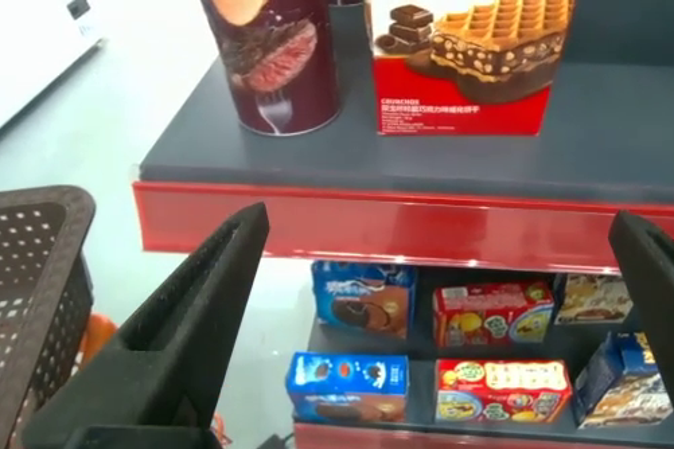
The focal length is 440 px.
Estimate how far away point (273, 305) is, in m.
1.268
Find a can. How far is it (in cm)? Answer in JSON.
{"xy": [273, 32], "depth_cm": 21.5}
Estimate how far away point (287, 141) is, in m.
0.253
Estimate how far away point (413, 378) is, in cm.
58.7
